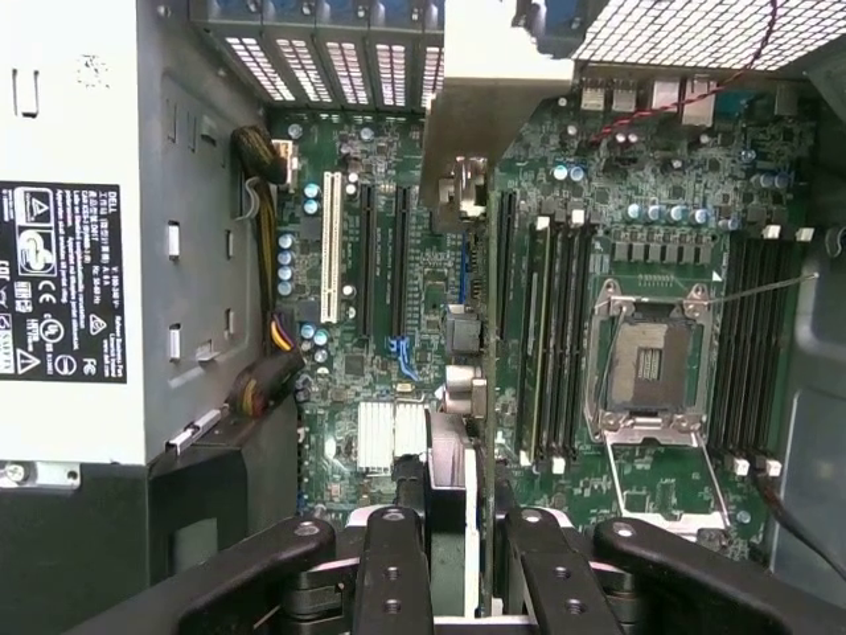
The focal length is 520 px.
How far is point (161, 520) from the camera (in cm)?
18.0
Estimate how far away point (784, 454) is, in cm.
32.8
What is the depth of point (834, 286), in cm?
29.9
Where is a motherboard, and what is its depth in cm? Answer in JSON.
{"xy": [639, 363], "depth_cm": 32.3}
